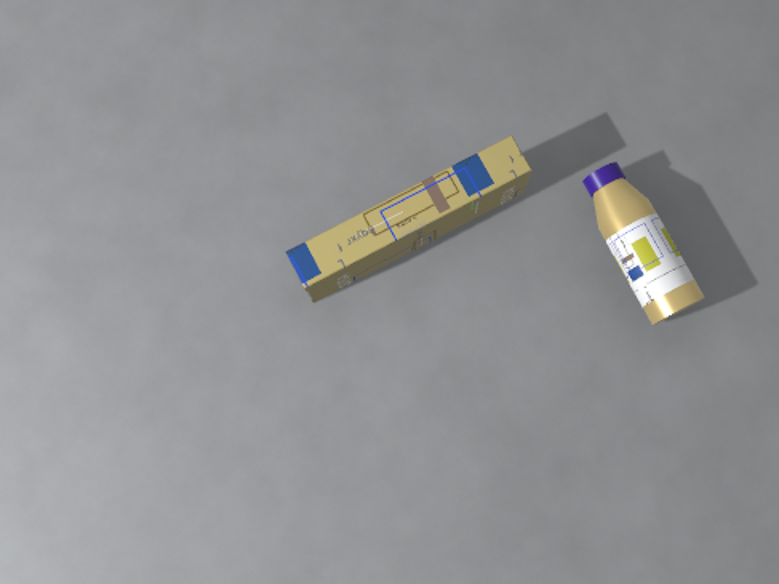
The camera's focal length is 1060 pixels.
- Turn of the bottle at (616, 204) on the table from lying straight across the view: 63 degrees
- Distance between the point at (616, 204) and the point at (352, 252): 19.7 centimeters
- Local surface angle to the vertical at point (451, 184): 90 degrees
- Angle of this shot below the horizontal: 79 degrees
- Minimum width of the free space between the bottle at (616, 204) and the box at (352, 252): 4.2 centimeters
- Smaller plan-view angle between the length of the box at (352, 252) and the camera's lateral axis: 28 degrees
